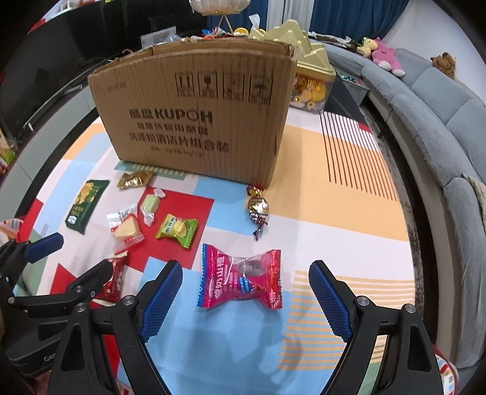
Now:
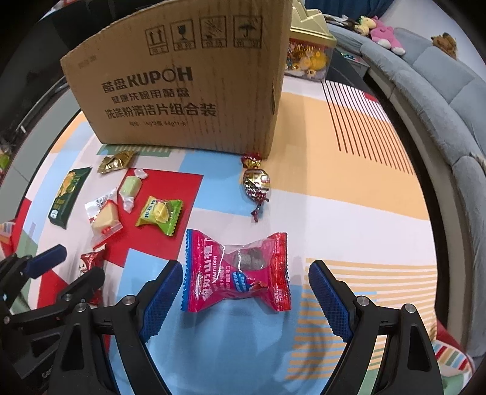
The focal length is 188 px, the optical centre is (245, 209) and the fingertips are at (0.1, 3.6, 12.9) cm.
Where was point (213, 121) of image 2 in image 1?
[226, 156]
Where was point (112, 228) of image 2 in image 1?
[135, 238]
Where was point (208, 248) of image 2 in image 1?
[221, 259]
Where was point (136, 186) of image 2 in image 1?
[155, 204]
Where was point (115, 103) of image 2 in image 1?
[140, 128]
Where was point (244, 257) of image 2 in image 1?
[247, 266]
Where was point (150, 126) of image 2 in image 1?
[170, 153]
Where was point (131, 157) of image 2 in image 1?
[150, 177]
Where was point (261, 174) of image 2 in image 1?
[262, 202]
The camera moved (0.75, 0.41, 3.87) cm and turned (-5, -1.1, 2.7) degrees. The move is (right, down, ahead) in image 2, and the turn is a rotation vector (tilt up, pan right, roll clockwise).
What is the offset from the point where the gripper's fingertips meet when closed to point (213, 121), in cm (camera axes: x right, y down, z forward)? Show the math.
Match in image 1: (226, 156)
Lens distortion: too large to triangulate
Depth by eye ~ 14.3 cm
Right of the camera ~ -2.7 cm
Down from the camera ~ -7.4 cm
From the fingertips = (right, down, depth) - fingertips = (-2.7, -7.4, 14.3) - (0.1, 3.6, 12.9) = (-2.8, -11.0, 1.4) cm
Between the fingers? no
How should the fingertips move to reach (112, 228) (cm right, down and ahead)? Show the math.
Match in image 1: (135, 238)
Lens distortion: too large to triangulate
Depth by eye ~ 13.6 cm
Right of the camera ~ -11.8 cm
Down from the camera ~ 1.7 cm
From the fingertips = (right, down, depth) - fingertips = (-11.8, 1.7, 13.6) - (0.1, 3.6, 12.9) = (-11.9, -1.9, 0.7) cm
Between the fingers? no
